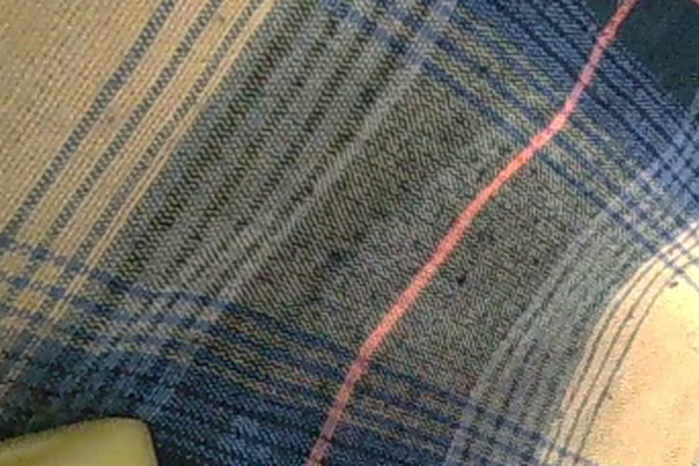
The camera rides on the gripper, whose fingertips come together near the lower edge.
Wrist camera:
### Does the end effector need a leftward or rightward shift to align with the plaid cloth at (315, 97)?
Left

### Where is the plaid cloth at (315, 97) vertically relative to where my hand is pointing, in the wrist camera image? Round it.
4 cm up

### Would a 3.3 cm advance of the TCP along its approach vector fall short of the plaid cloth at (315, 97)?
Nope

